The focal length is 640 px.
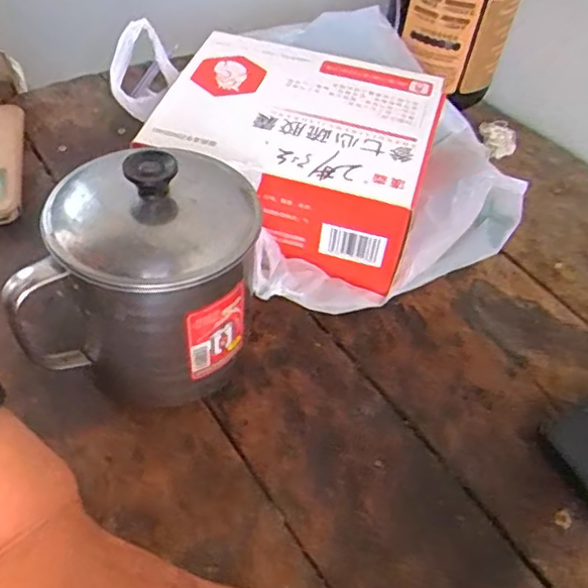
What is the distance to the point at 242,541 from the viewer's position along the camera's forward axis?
1.057 feet

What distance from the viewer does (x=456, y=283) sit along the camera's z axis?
0.447 m

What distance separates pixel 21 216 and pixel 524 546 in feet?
1.288

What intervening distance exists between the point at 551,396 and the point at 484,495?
3.23 inches

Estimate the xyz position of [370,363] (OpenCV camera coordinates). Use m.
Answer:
(0.048, 0.043, 0.399)

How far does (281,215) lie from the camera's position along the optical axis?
40.6 centimetres

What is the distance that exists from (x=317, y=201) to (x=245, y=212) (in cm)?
8.0

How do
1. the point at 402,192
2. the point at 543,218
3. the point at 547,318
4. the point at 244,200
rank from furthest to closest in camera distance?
the point at 543,218 → the point at 547,318 → the point at 402,192 → the point at 244,200

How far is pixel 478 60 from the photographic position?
526 mm

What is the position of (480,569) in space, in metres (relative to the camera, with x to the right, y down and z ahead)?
(0.093, 0.138, 0.323)

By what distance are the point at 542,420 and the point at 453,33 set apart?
302mm

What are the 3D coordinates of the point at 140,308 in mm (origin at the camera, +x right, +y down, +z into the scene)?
(-72, 7, 301)

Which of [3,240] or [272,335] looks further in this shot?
[3,240]

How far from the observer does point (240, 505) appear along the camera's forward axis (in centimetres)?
33.5

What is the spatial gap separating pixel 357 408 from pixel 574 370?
142 mm

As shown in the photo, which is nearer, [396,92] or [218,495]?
[218,495]

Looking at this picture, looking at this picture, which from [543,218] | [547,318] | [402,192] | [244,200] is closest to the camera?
[244,200]

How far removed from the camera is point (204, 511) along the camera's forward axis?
331 millimetres

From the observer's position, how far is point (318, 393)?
0.383 meters

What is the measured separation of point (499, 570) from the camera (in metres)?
0.323

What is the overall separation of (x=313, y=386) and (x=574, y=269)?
0.713ft

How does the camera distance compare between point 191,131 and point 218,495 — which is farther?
point 191,131

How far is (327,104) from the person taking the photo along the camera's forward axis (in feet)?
1.408
